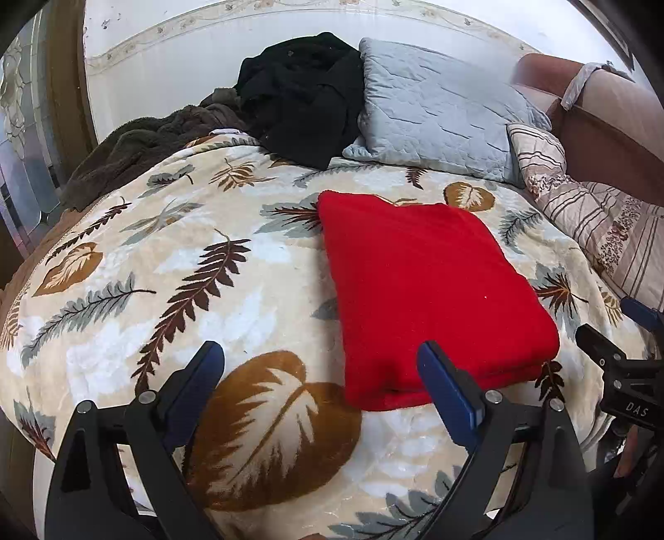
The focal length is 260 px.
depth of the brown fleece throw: 0.519 m
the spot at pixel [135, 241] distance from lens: 0.314 m
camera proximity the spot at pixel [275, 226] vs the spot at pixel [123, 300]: The spot at pixel [123, 300]
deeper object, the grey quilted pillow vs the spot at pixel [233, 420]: The grey quilted pillow
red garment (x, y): [428, 291]
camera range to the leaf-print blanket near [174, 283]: 0.247 m
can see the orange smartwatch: Nope
